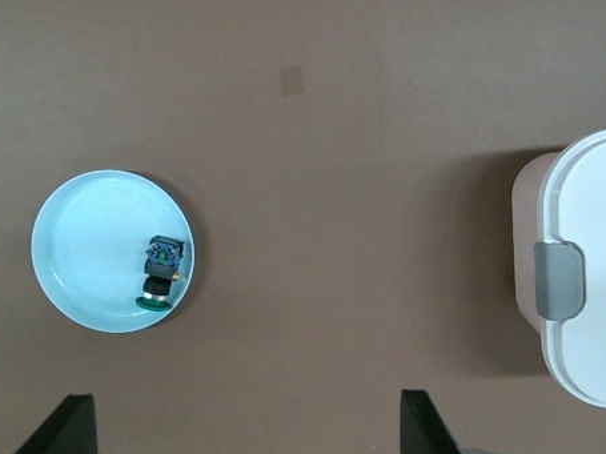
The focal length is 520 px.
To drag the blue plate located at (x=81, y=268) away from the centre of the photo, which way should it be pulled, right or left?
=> left
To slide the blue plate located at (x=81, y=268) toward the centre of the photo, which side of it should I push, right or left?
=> left
